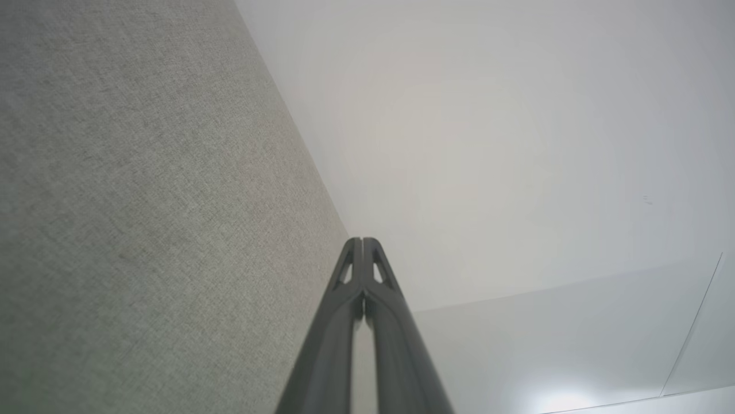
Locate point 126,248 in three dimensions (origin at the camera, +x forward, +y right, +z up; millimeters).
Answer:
(141, -122, -24)

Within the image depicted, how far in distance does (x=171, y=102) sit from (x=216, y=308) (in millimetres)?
141

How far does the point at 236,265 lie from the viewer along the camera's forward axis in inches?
8.03

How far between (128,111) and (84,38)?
4.4 centimetres

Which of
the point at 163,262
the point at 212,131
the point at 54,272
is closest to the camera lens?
the point at 54,272

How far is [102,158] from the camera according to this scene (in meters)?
0.141

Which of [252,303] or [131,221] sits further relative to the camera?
[252,303]

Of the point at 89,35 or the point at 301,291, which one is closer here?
the point at 89,35

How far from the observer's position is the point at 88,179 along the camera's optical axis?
0.437ft

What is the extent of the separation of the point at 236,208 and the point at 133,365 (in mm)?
115

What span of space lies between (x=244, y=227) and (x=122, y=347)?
0.352 ft

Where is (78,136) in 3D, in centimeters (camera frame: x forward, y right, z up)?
(13.3, -14.1, 3.2)

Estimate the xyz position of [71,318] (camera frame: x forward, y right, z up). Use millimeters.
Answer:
(115, -125, -50)

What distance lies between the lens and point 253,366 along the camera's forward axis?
0.638ft

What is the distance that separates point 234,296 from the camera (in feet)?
0.640

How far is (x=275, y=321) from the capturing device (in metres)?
0.226

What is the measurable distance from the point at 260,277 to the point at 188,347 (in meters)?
0.072

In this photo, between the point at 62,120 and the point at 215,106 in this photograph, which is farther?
the point at 215,106

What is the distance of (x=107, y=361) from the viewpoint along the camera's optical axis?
12.2 centimetres

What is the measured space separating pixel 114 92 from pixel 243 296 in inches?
5.86

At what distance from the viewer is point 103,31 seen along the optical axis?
0.158m

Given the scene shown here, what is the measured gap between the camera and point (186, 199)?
18.0 cm

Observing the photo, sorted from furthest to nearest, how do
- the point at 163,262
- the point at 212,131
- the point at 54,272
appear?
the point at 212,131 > the point at 163,262 > the point at 54,272
